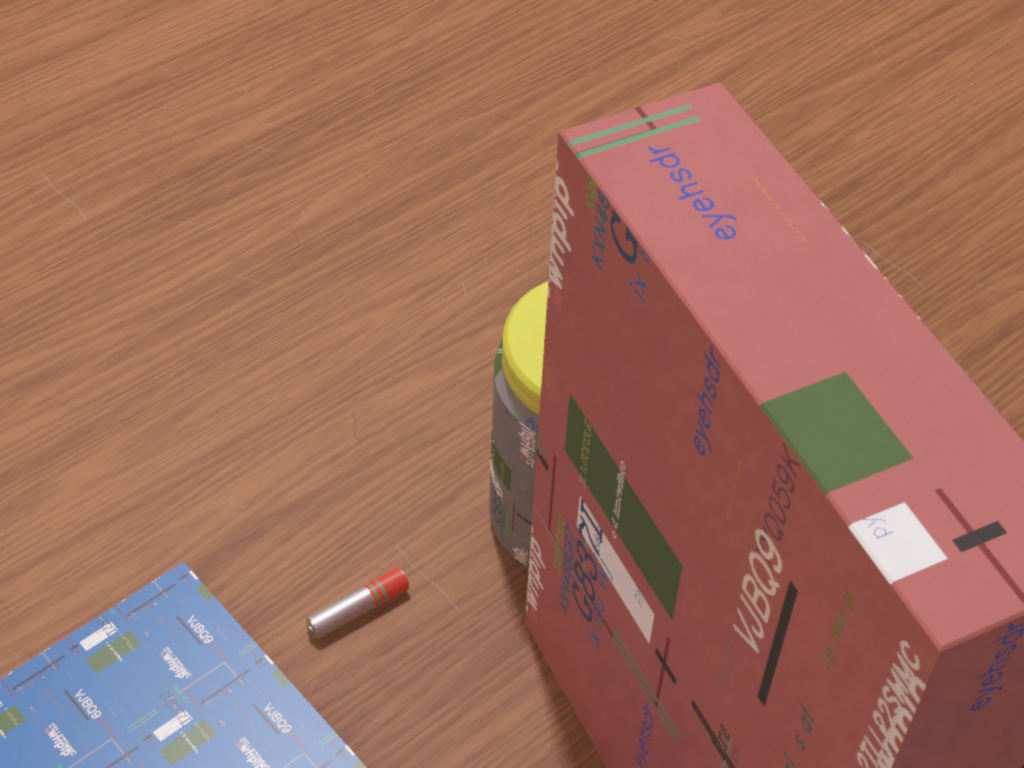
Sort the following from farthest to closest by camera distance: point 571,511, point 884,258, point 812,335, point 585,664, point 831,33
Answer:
point 831,33 > point 884,258 > point 585,664 > point 571,511 > point 812,335

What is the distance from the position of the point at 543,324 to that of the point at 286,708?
0.592ft

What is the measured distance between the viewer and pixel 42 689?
0.672 m

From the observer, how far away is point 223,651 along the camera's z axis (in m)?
0.686

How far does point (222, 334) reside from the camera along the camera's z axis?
806 mm

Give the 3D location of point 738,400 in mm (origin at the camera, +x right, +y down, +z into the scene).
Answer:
(59, 4, 449)

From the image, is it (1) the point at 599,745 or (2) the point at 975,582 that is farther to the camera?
(1) the point at 599,745

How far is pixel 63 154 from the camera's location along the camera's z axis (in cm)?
88.2

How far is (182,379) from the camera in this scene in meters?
0.788

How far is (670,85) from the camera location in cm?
93.1

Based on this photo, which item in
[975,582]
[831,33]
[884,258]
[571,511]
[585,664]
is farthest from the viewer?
[831,33]

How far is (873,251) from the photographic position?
85.5 centimetres

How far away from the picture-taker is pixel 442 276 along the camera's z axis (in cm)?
83.5

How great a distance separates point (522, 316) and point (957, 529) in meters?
0.275

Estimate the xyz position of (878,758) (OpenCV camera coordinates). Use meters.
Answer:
(0.094, 0.096, 0.441)

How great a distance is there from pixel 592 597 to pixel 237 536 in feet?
0.617

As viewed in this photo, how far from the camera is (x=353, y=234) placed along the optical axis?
851 millimetres

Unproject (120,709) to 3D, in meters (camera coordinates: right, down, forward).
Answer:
(-0.152, 0.127, 0.668)

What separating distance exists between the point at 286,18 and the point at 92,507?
341mm

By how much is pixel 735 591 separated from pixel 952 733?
0.257 ft

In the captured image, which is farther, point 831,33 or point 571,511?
point 831,33

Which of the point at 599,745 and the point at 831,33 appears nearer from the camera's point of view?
the point at 599,745

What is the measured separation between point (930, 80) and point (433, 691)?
1.524 ft
